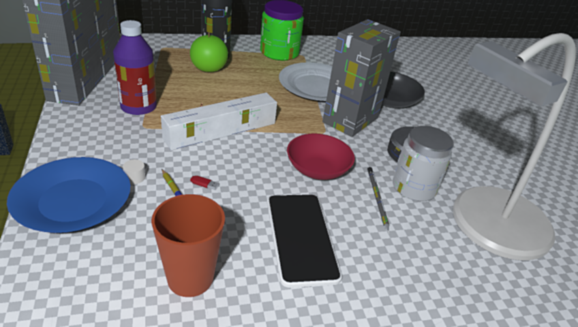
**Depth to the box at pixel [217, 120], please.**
76.6 cm.

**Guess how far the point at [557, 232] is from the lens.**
69.7 cm.

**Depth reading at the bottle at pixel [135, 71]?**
76.7 cm.

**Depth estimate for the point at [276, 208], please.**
66.1 cm.

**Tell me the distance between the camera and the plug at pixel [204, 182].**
68.8 cm.

